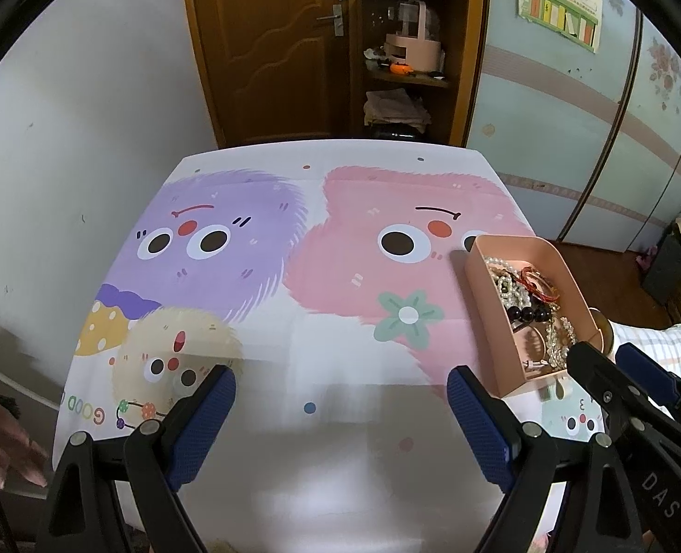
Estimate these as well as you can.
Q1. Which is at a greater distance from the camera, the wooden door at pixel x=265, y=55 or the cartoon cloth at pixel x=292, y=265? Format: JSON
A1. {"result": "wooden door"}

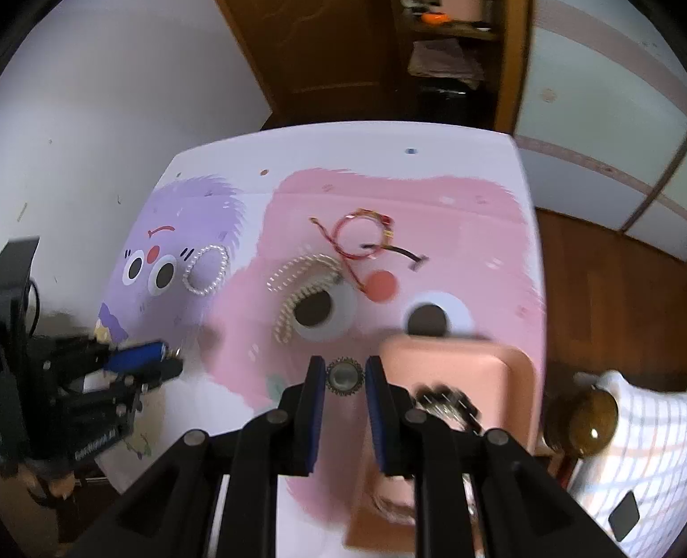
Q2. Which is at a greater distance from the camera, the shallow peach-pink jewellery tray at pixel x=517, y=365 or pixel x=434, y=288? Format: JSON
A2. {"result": "pixel x=434, y=288"}

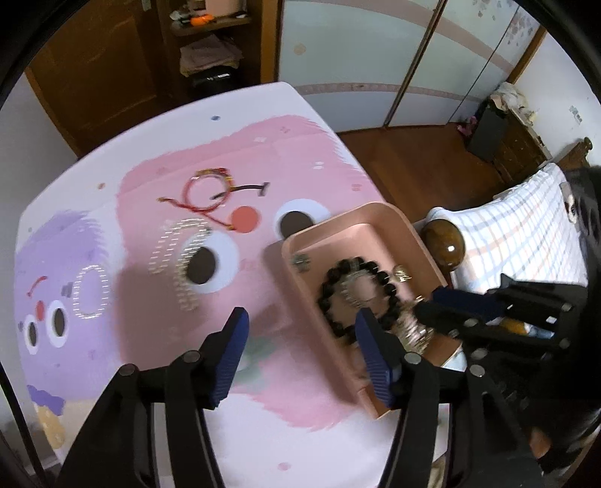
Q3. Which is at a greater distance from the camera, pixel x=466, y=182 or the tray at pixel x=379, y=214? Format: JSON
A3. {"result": "pixel x=466, y=182"}

